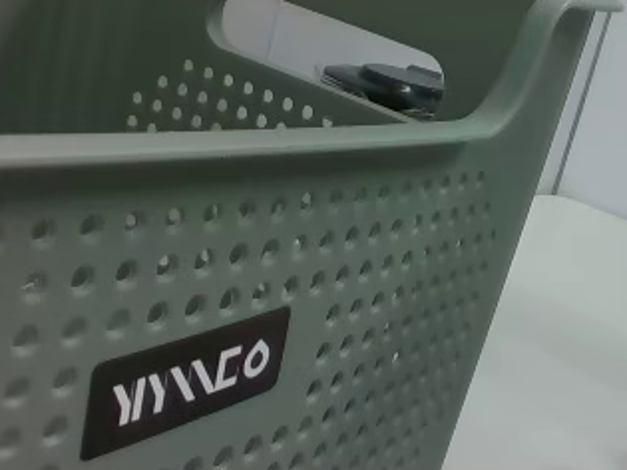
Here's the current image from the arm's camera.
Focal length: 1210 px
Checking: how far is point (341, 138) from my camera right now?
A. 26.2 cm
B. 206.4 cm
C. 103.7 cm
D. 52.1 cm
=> A.
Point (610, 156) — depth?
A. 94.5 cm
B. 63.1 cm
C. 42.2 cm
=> A.
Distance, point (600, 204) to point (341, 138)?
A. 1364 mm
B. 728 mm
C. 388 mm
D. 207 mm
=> B.
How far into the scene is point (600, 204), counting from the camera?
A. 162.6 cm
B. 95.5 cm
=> B.
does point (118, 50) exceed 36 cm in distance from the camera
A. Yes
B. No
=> A.
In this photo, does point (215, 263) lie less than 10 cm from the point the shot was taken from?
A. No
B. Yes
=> A.
